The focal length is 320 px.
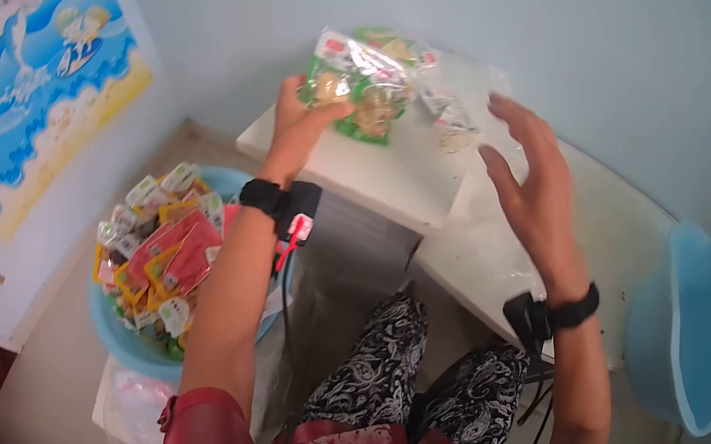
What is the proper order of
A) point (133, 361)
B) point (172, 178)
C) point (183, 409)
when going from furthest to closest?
point (172, 178) > point (133, 361) > point (183, 409)

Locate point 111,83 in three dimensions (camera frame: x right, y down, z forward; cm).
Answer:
(-103.2, -61.4, 97.1)

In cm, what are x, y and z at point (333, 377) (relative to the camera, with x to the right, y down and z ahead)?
(-3.4, 29.3, 54.9)

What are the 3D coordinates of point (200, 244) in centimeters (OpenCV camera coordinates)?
(-27.8, 4.0, 52.4)

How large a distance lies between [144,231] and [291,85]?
437 mm

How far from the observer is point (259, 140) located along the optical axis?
454 mm

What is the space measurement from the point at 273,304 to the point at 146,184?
1.321ft

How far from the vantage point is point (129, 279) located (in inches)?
19.87

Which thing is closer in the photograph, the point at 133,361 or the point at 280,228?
the point at 280,228

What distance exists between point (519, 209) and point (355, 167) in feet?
0.754

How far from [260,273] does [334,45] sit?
294 millimetres

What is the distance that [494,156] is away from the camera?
282mm

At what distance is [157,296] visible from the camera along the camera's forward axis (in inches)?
19.38

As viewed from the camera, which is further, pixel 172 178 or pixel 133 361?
pixel 172 178

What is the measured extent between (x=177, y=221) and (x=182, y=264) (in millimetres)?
97

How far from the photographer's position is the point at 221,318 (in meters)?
0.264

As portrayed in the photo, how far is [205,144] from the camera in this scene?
1671 millimetres

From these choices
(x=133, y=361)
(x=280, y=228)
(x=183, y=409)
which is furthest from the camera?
(x=133, y=361)

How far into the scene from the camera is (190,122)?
148.5 centimetres

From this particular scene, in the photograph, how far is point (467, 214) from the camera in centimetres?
49.8

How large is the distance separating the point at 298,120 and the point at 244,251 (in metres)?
0.172

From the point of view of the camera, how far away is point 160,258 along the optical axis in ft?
1.628
